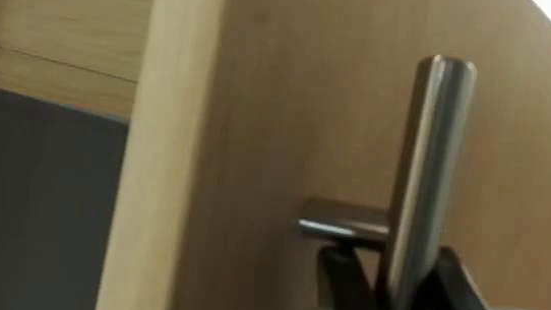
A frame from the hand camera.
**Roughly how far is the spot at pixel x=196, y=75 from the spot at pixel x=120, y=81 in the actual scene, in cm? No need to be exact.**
Best guess: 17 cm.

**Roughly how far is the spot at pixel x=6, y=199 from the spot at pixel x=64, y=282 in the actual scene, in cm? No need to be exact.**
Best guess: 5 cm.

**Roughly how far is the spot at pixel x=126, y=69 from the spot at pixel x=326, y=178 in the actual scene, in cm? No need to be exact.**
Best guess: 16 cm.

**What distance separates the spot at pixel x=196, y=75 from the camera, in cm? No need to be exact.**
Looks like 15 cm.

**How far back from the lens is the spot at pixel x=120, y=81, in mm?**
Roughly 318 mm from the viewpoint.

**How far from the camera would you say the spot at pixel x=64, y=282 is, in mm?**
Roughly 345 mm.

